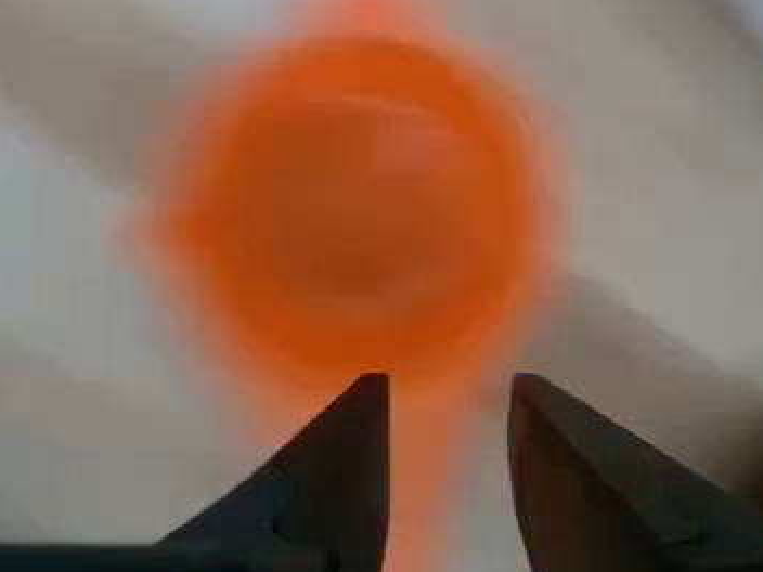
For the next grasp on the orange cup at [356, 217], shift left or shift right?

Left

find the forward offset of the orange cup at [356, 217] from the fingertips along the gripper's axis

7.1 centimeters

